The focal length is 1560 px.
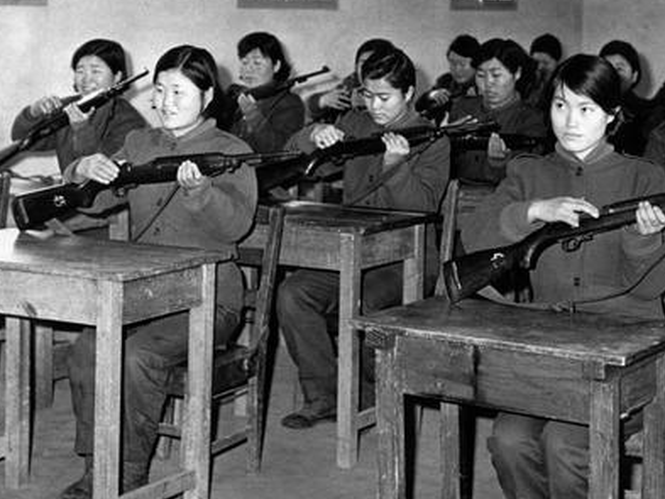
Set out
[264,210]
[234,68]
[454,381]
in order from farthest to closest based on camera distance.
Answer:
[234,68]
[264,210]
[454,381]

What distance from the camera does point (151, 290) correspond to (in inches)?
156

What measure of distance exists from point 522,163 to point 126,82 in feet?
9.02

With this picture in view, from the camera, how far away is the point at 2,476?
4.75 meters

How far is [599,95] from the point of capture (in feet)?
12.4

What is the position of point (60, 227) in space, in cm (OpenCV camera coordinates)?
(-98, -8, 564)

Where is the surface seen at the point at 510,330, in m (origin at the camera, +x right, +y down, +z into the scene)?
(0.38, 0.17, 3.30)

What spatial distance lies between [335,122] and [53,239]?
8.89ft

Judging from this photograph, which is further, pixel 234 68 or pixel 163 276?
pixel 234 68

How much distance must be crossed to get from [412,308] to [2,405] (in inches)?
104

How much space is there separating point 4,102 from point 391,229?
3.07m

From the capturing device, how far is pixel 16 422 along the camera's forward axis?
181 inches

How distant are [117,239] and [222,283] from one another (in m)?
0.34

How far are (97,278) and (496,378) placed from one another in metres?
1.07

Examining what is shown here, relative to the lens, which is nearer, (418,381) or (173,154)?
(418,381)

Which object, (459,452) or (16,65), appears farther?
(16,65)

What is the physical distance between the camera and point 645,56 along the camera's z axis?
12.3 m

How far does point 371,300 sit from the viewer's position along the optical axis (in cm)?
550

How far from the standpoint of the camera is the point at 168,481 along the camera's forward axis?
4.19 m

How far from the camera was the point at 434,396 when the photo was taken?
3358 millimetres

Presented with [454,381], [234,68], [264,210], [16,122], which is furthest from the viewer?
[234,68]

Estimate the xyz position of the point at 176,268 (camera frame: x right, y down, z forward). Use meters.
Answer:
(-0.39, 0.05, 3.99)

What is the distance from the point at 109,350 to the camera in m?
3.82
